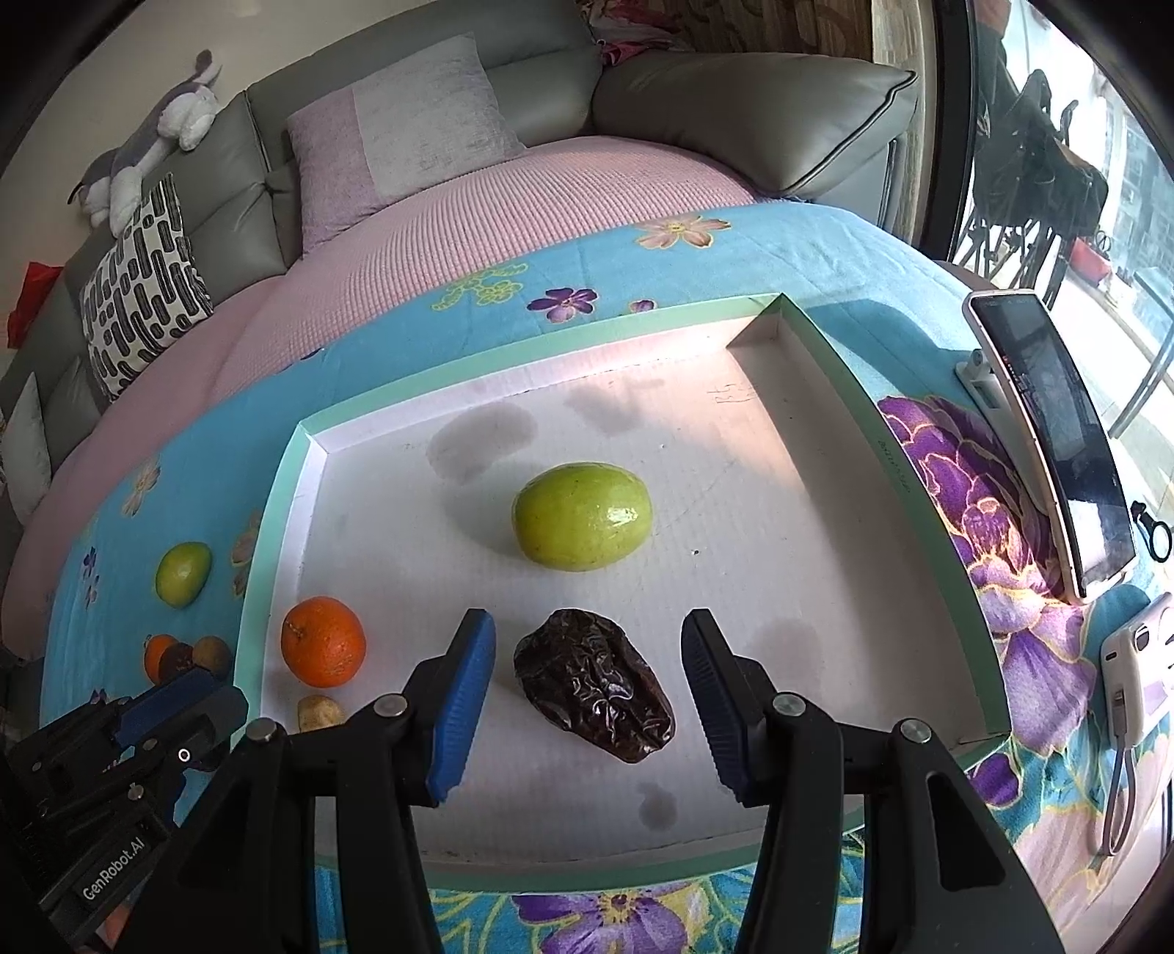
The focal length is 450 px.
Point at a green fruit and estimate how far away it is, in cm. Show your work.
Pixel: (581, 516)
Opposite edges: (515, 533), (650, 499)
Size in the image = √((650 − 515)² + (533 − 499)²) = 139 px
Physical size ≈ 4.9 cm
Distance = focal length × physical size ÷ size in the image = 450 × 4.9 ÷ 139 = 15.9 cm
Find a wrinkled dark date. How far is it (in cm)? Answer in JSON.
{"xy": [594, 687], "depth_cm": 12.5}
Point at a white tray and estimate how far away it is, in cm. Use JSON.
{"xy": [910, 470], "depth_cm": 13.9}
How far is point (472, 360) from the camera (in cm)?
22.2
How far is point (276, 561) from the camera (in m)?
0.193
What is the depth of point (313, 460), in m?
0.238
